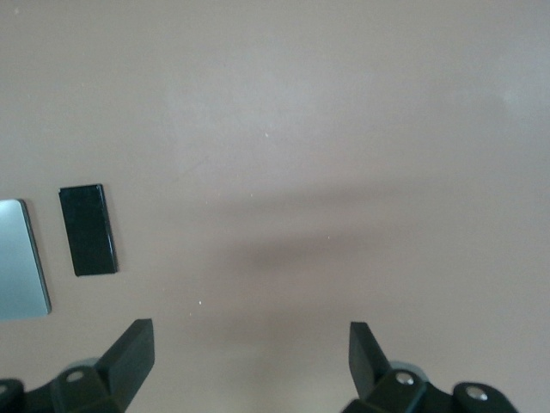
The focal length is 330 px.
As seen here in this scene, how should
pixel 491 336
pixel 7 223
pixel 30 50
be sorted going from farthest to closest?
pixel 491 336 → pixel 7 223 → pixel 30 50

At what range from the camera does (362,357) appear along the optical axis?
0.411ft

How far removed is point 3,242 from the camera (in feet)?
1.841

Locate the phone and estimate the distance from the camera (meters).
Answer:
(86, 229), 0.561 meters

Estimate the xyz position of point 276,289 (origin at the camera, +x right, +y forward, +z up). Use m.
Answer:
(-0.002, 0.588, -0.144)

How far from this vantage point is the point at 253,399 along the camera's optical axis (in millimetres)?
625

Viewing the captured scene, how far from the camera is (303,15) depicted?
0.512m

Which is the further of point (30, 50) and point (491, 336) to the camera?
point (491, 336)

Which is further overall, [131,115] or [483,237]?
[483,237]

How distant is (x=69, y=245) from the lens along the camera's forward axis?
57.3cm

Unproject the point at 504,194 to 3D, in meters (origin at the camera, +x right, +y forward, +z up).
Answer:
(0.386, 0.561, 0.022)

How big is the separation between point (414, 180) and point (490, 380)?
1.356ft

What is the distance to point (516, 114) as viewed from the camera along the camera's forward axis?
0.539 m

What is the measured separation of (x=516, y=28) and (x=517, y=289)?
0.436 meters

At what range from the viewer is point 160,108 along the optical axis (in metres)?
0.535

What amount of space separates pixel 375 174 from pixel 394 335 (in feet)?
0.979

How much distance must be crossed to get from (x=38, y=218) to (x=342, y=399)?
2.091 feet

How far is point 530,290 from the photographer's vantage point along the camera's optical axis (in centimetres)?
59.0
